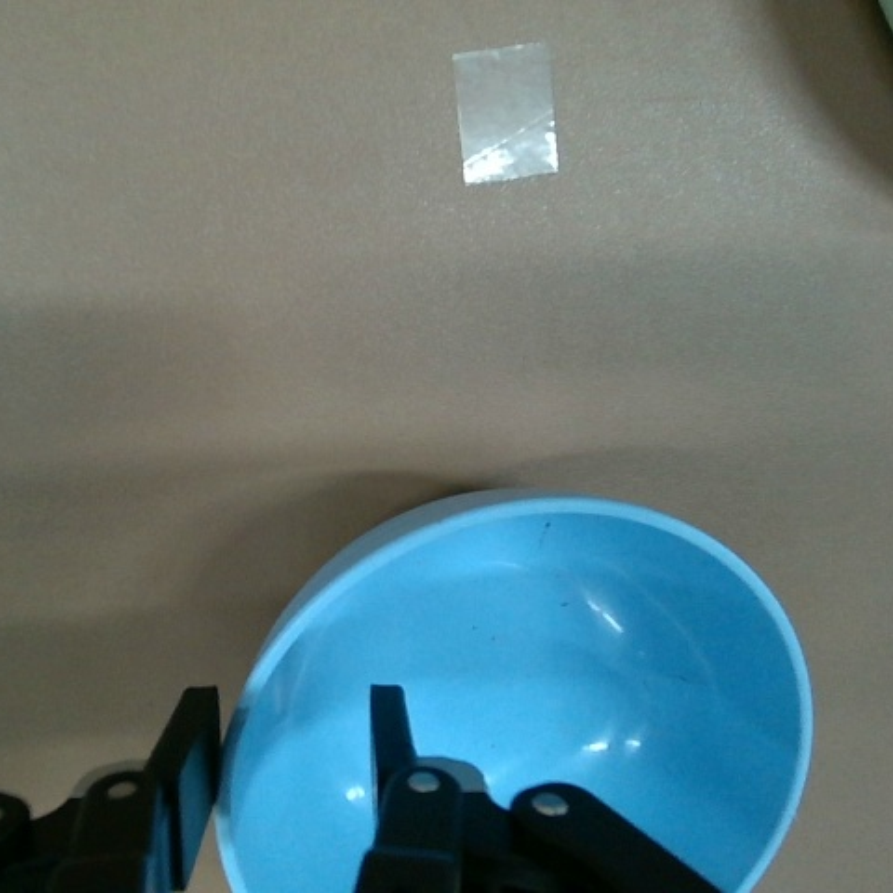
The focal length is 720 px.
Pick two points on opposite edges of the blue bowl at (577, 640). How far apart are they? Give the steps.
Real span ≈ 12.3 cm
Edges: (244, 692), (809, 690)
Span in pixels = sqrt((809 - 244)^2 + (692 - 690)^2) = 565 px
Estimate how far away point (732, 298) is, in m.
0.19
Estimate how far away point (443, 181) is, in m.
0.18
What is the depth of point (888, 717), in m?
0.23
